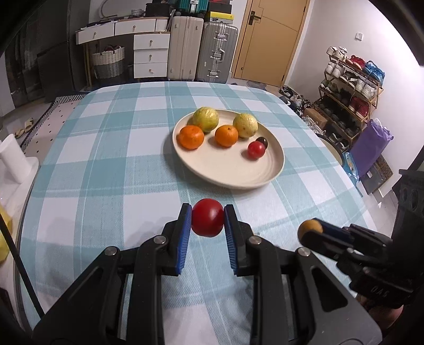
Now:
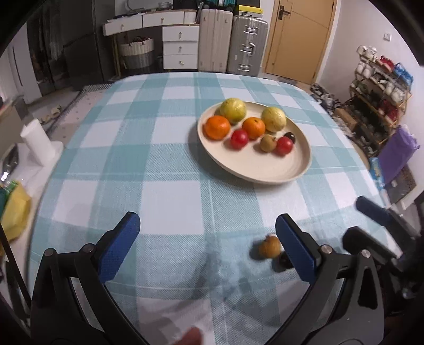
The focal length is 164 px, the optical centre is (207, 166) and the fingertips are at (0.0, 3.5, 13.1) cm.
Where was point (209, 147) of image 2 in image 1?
[185, 157]
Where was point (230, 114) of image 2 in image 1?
[203, 123]
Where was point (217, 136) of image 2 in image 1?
[192, 145]
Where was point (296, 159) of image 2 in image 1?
[270, 162]
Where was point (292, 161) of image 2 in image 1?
[265, 164]
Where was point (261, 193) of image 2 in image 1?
[239, 198]
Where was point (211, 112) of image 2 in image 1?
[184, 122]
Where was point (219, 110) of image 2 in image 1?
[192, 120]
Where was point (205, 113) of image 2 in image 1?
[179, 123]
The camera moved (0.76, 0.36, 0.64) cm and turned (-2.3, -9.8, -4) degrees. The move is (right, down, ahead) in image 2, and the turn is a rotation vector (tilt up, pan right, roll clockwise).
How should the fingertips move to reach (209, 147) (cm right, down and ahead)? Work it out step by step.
In image 1: (185, 157)
Lens distortion: small
Corrected for the turn = (185, 157) rotated by (2.3, 9.8, 4) degrees = (214, 150)
Shift in x = 214 - 209 = 5 px, too small to triangulate
Depth by eye ≈ 28.2 cm
Right of the camera = (x - centre x) × depth / focal length = (209 - 207) × 28.2 / 164 = 0.3 cm
Down from the camera = (y - centre y) × depth / focal length = (147 - 166) × 28.2 / 164 = -3.3 cm
Offset = (right, down, depth) - fingertips = (0.3, -3.3, 28.2) - (0.0, 3.5, 13.1) = (0.3, -6.8, 15.1) cm
Would closing now pinch that exact spot? no
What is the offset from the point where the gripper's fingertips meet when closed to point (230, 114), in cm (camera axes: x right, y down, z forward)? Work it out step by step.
In image 1: (203, 123)
Lens distortion: small
Corrected for the turn = (203, 123) rotated by (2.3, 9.8, 4) degrees = (235, 116)
Shift in x = 235 - 230 = 5 px, too small to triangulate
Depth by eye ≈ 30.0 cm
Right of the camera ≈ 4.4 cm
Down from the camera ≈ -9.9 cm
Offset = (right, down, depth) - fingertips = (4.4, -9.9, 30.0) - (0.0, 3.5, 13.1) = (4.4, -13.4, 16.9) cm
Would closing now pinch that exact spot? no
